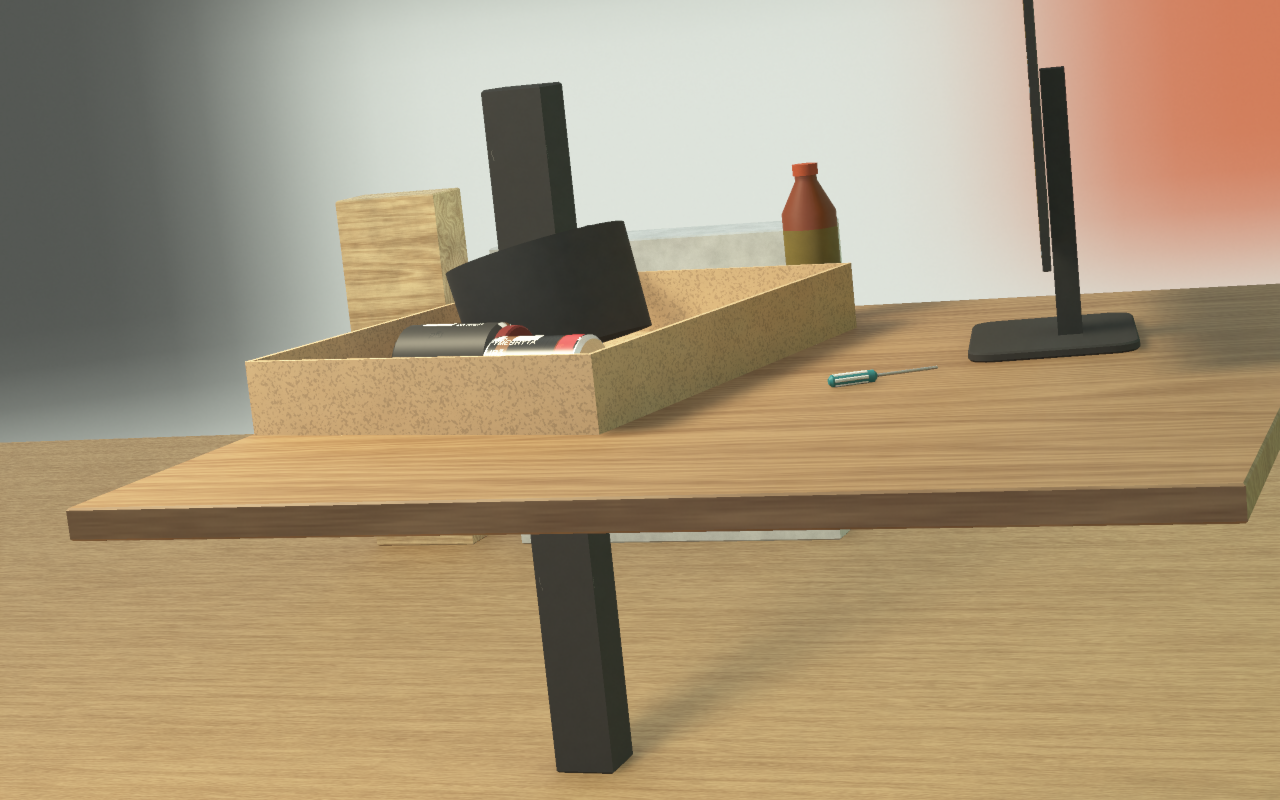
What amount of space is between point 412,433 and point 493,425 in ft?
0.308

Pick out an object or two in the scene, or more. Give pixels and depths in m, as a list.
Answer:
- pot (557, 285): 2.337 m

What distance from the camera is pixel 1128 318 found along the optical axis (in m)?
2.387

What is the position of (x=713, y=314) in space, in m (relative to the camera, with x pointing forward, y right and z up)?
(2.283, 0.074, 0.086)

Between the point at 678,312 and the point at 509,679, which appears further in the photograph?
the point at 509,679

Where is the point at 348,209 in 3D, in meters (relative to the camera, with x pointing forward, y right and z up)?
(5.788, -0.744, 0.486)

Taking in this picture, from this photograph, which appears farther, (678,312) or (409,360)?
(678,312)

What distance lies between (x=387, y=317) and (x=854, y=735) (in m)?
2.217

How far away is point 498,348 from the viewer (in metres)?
2.213

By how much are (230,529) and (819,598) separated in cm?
314.1

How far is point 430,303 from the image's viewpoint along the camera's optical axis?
5.756 metres

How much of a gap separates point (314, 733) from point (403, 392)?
230.8 cm

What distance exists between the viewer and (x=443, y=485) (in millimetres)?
1917

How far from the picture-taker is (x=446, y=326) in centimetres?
230.9

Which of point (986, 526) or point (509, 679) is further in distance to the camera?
point (509, 679)

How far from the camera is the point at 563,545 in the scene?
388.7 centimetres

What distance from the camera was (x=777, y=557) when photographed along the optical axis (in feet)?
17.644

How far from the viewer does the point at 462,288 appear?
7.813ft
